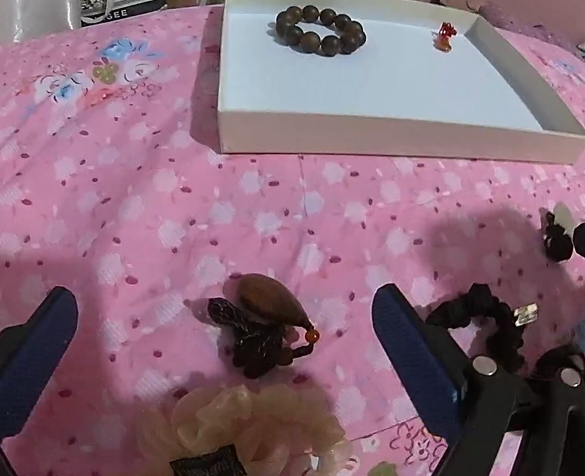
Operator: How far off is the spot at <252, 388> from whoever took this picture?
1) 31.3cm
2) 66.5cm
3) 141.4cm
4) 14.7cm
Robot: 4
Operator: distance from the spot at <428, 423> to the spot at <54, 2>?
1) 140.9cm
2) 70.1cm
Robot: 2
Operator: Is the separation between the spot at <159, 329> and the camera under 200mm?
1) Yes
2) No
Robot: 1
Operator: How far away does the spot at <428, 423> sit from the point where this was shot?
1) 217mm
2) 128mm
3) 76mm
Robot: 3
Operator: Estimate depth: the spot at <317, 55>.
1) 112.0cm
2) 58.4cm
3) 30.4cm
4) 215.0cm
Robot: 3
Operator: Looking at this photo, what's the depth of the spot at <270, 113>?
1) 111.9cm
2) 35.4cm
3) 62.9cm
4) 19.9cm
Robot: 4
